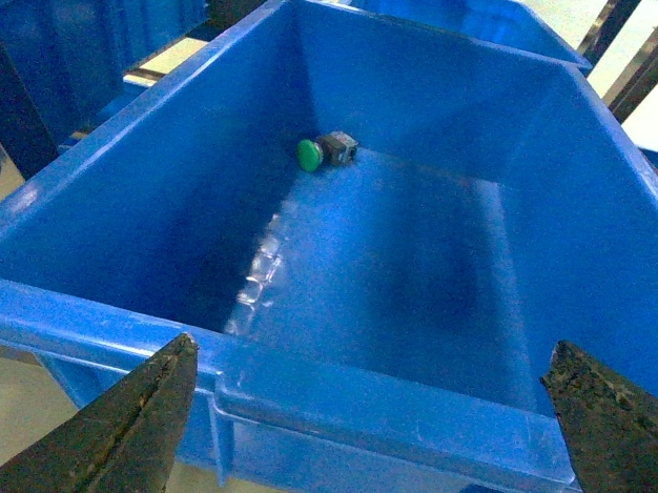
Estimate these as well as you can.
The estimated depth of the surface at (77, 220) from the camera is 20.6 centimetres.
From the surface at (634, 401) to the surface at (237, 279) it is 34.6 centimetres.
The surface at (423, 187) is at a depth of 55.3 centimetres.
From the surface at (118, 62) to the surface at (197, 21) it is 36.6 centimetres.
Between the surface at (197, 21) and the surface at (373, 348), the greater distance from the camera belongs to the surface at (197, 21).
Of the surface at (237, 279) and the surface at (118, 62), the one with the larger depth is the surface at (118, 62).
